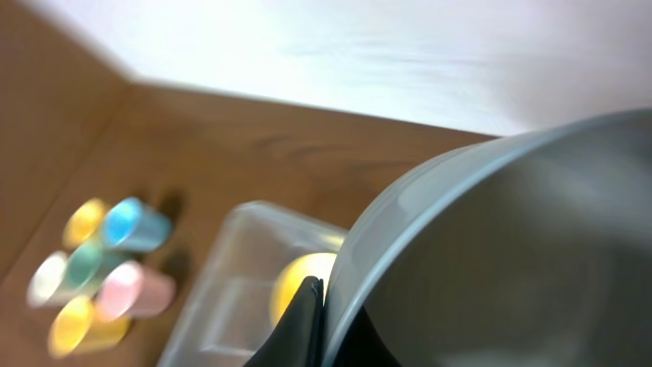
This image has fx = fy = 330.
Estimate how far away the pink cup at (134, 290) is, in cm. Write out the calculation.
Actual size ≈ 8.6 cm
Opposite edges: (132, 261), (137, 317)
Size in pixels = √((137 − 132)² + (317 − 261)²) = 56 px
Depth = focal length × actual size / size in pixels = 330 × 8.6 / 56 = 50.7 cm
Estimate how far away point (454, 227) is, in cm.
12.8
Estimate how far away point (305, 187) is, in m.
0.548
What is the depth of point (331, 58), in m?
0.436
